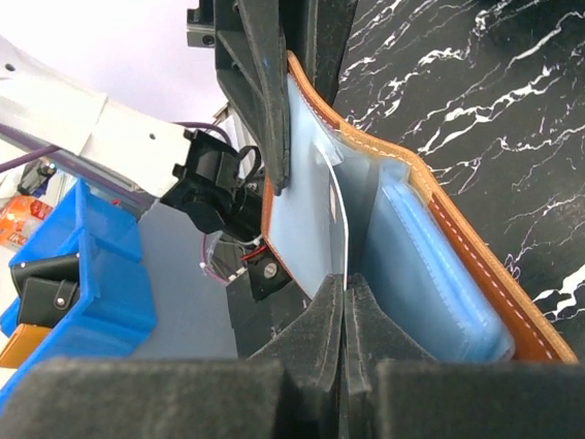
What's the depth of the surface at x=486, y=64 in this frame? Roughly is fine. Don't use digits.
Forty-five centimetres
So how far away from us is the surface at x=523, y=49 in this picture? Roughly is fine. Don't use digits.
Forty-three centimetres
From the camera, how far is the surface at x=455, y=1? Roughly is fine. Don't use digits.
Fifty-three centimetres
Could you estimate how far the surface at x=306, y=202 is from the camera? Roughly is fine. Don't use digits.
Seventeen centimetres
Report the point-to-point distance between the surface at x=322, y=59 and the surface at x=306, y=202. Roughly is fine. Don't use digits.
Six centimetres
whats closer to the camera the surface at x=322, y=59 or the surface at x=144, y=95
The surface at x=322, y=59
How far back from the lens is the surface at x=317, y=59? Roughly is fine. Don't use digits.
Eighteen centimetres
